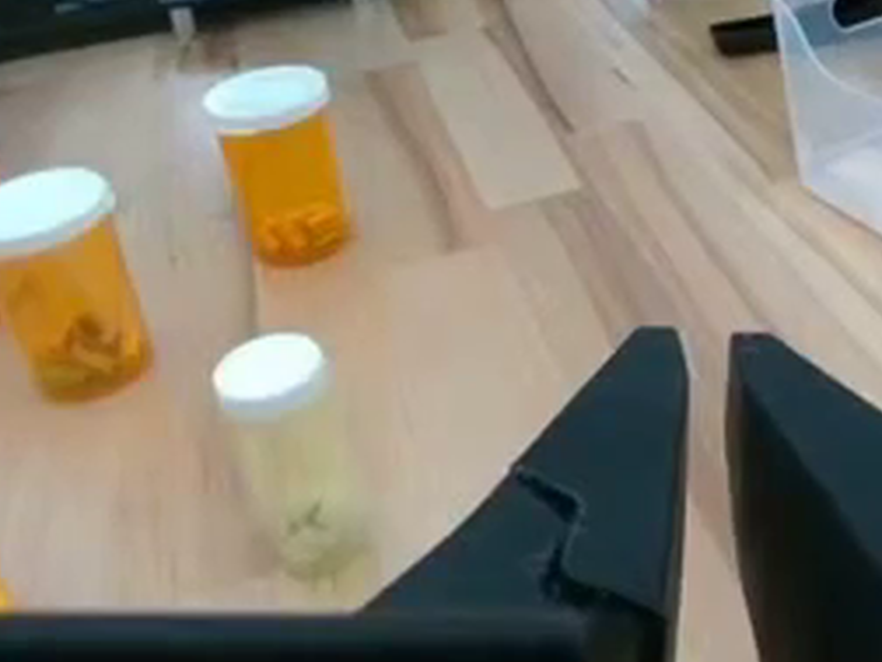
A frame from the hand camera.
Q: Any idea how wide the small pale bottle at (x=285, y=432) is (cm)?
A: My estimate is 2.7 cm.
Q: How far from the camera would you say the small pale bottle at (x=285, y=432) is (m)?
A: Close to 0.283 m.
